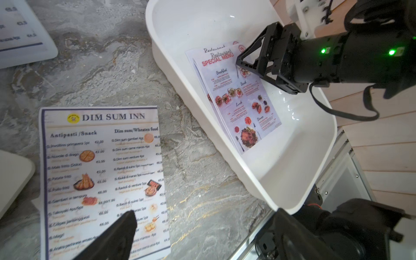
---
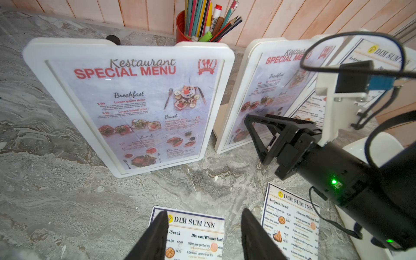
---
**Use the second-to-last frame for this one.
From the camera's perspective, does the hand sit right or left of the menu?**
right

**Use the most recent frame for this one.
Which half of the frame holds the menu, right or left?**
right

